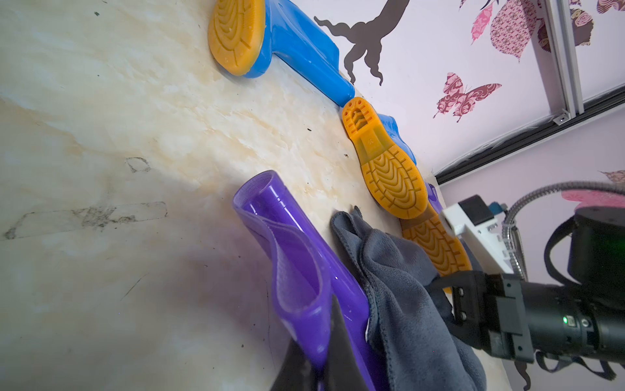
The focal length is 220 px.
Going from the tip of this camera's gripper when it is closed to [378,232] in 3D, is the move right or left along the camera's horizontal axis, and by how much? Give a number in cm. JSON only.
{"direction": "right", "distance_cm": 8.2}

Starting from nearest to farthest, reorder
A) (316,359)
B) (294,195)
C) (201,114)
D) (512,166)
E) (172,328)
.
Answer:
1. (316,359)
2. (172,328)
3. (201,114)
4. (294,195)
5. (512,166)

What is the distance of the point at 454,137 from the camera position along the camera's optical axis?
80.3 cm

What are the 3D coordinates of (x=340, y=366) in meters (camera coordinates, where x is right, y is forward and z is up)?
(0.008, 0.066, -0.050)

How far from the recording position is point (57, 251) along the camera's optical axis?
11.6 cm

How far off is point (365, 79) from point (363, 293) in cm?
59.8

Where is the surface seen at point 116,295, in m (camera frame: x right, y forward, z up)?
(-0.113, 0.124, -0.057)

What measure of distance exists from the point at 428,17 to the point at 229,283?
26.93 inches

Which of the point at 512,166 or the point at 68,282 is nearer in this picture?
the point at 68,282

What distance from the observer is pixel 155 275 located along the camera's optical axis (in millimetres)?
140

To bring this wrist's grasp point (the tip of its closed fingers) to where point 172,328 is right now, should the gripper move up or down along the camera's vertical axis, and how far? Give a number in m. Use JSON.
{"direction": "down", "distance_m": 0.030}

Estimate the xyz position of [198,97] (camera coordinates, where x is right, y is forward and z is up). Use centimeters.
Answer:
(-11.8, 22.2, 8.7)

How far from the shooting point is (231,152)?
0.729 ft

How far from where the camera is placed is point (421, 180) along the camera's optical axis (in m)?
0.363

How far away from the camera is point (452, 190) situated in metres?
0.885

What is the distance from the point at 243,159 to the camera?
0.229 m

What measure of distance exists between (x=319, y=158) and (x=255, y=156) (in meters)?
0.118

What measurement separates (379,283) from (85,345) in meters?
0.219

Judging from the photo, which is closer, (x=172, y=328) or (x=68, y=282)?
(x=68, y=282)

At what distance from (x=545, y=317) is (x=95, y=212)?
1.221 feet

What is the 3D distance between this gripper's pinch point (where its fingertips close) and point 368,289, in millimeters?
149

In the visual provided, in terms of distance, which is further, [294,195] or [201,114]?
[294,195]

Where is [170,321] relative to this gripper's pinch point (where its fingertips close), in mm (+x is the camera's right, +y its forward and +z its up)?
(-90, 40, -27)

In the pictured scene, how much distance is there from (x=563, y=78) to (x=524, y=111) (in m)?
0.126

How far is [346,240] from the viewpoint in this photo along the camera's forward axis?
0.865 ft

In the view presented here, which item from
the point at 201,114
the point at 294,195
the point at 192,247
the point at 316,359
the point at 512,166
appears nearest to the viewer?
the point at 316,359

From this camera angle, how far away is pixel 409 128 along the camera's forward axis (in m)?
0.775
